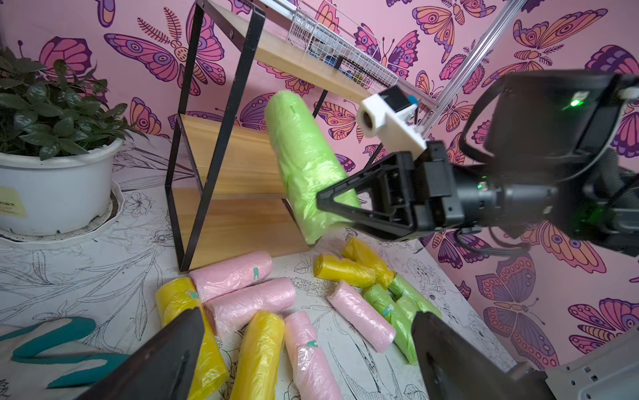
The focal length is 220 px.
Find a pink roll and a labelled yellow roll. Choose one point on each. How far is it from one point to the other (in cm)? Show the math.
Pink roll: at (347, 300), depth ≈ 44.5 cm
Labelled yellow roll: at (331, 268), depth ≈ 49.0 cm
Difference across the image ≈ 5.3 cm
Depth difference = 49.0 - 44.5 = 4.5 cm
Distance = sqrt(difference across the image^2 + depth difference^2) = sqrt(5.3^2 + 4.5^2) = 7.0 cm
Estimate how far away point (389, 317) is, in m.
0.47
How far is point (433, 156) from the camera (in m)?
0.17
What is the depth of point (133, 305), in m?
0.31
